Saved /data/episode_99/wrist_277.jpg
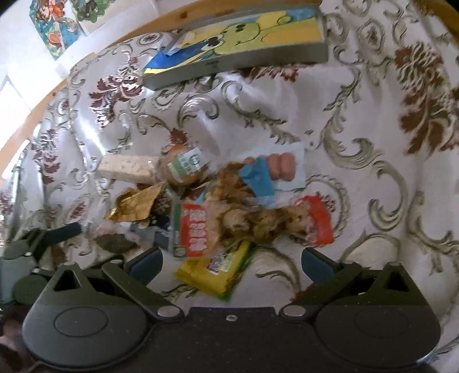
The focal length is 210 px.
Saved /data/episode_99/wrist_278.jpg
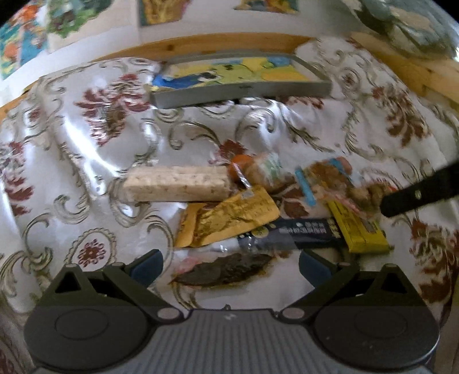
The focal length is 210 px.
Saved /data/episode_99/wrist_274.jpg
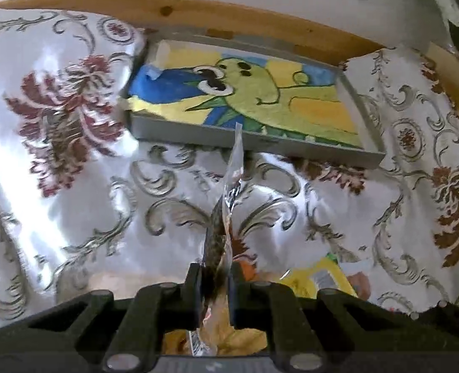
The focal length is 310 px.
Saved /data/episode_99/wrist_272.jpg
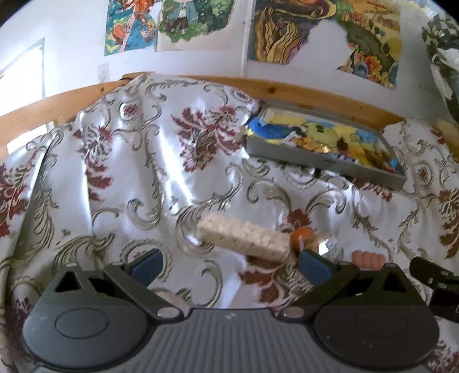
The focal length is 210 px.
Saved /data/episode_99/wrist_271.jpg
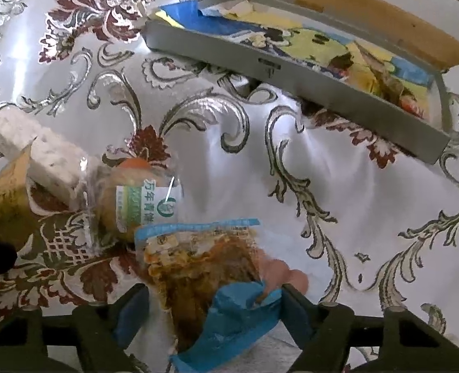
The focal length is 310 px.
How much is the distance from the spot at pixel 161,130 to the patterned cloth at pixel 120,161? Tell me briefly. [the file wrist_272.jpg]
Roughly 3.5 inches in a straight line.

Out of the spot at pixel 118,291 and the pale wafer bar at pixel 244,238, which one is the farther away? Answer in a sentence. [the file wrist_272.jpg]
The pale wafer bar at pixel 244,238, it's more distant.

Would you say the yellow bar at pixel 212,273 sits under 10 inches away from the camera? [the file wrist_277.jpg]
yes

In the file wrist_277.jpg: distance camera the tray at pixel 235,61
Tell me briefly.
Maybe 11.4 inches.

